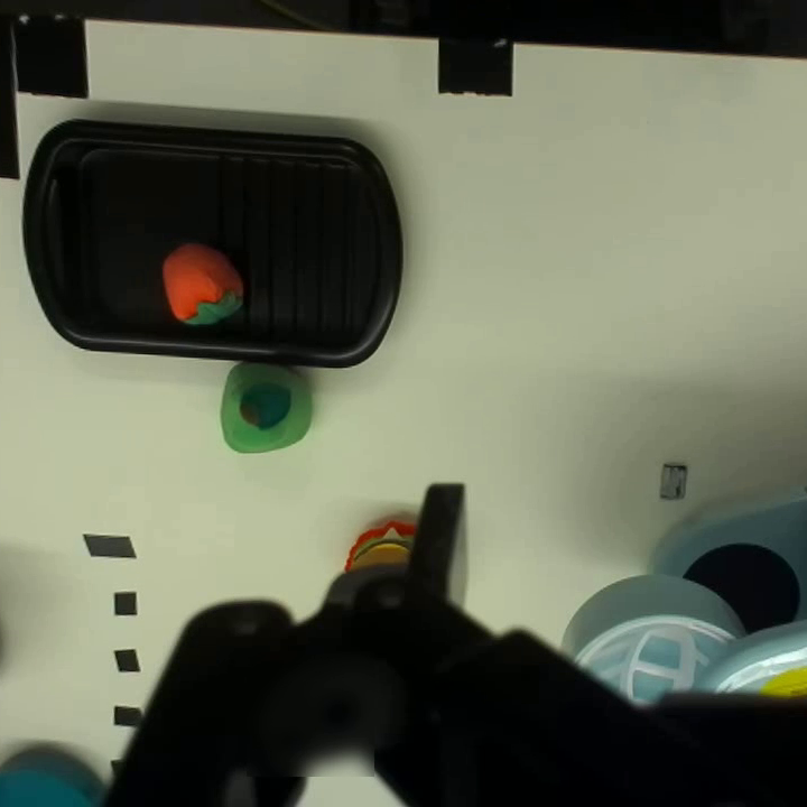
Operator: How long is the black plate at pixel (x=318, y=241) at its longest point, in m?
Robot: The true length of the black plate at pixel (x=318, y=241), not its pixel size, is 0.262 metres.
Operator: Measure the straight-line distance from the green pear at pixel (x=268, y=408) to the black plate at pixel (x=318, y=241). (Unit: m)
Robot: The estimated distance from the black plate at pixel (x=318, y=241) to the green pear at pixel (x=268, y=408) is 0.123 metres.
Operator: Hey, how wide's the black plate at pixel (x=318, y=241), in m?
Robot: The black plate at pixel (x=318, y=241) measures 0.154 metres across.
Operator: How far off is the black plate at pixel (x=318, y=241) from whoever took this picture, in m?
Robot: The picture puts the black plate at pixel (x=318, y=241) at a depth of 0.569 metres.
